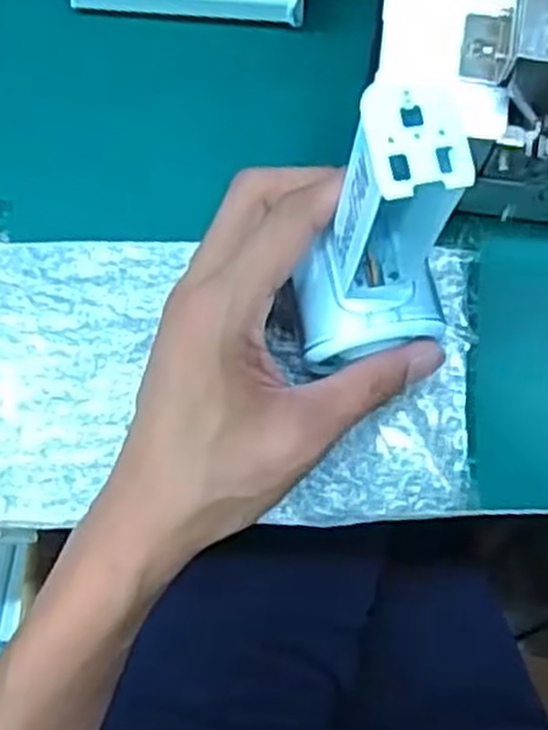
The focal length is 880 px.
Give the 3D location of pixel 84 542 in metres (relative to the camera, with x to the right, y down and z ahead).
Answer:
(-0.070, 0.068, 0.333)

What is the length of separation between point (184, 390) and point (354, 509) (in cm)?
9.9

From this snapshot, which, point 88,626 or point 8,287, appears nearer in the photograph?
point 88,626

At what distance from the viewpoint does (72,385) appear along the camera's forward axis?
378 mm

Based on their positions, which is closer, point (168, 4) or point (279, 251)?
point (279, 251)

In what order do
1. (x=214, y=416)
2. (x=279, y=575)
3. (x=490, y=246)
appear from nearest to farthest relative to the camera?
(x=214, y=416), (x=490, y=246), (x=279, y=575)

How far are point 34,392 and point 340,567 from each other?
0.22m

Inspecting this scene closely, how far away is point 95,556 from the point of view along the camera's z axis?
32.4cm

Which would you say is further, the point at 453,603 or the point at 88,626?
the point at 453,603

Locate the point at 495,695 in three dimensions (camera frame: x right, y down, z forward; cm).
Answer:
(13.6, 20.4, 51.8)

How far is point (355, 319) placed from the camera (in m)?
0.32

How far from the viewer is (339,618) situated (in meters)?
0.51

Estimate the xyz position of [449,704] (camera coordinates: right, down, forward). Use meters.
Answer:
(0.105, 0.204, 0.507)

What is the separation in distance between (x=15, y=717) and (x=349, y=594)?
23.5cm

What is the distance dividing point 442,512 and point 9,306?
0.20 meters

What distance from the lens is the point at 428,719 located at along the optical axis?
0.50m

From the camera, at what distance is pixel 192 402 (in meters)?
0.31

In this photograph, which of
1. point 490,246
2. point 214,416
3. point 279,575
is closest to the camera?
point 214,416

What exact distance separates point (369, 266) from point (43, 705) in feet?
0.66

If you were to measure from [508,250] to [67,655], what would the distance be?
24.5cm

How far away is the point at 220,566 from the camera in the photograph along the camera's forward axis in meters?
0.49

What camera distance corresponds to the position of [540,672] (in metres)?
0.76

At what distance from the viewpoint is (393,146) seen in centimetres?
23.4
